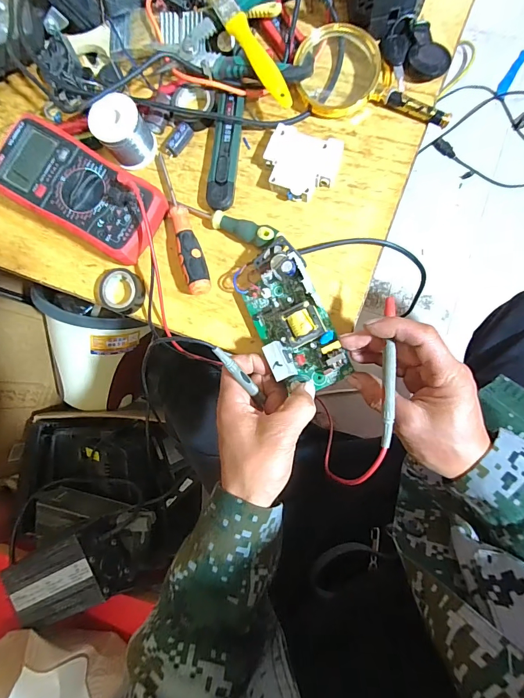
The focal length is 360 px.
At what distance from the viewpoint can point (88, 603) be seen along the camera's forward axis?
0.548m

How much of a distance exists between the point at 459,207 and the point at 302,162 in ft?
2.293

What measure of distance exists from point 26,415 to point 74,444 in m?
0.169

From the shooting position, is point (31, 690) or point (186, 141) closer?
point (186, 141)

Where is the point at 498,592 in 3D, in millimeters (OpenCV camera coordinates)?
(162, 167, 249)

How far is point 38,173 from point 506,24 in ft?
3.864

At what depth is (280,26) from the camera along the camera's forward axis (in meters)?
0.403

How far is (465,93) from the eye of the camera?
3.030 feet

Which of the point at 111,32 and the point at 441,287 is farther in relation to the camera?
the point at 441,287

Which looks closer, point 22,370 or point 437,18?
point 437,18

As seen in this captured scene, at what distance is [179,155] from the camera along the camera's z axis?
1.354ft

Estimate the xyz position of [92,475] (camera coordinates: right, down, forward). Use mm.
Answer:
(-343, 256, 731)

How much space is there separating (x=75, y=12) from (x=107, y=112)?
152 millimetres

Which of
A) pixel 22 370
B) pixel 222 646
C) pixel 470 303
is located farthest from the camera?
pixel 470 303

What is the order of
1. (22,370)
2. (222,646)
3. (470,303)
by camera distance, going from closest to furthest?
(222,646) < (22,370) < (470,303)

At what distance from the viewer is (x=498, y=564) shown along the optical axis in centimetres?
26.2

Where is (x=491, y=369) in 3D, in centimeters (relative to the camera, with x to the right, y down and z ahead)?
(31.6, 2.8, 49.9)

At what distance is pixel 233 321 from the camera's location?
38.7cm

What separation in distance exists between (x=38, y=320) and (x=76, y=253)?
0.454 m

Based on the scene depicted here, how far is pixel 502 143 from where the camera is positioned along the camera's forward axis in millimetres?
900

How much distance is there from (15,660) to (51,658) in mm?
61

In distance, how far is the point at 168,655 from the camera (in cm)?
27.1

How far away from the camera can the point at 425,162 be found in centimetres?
90.8
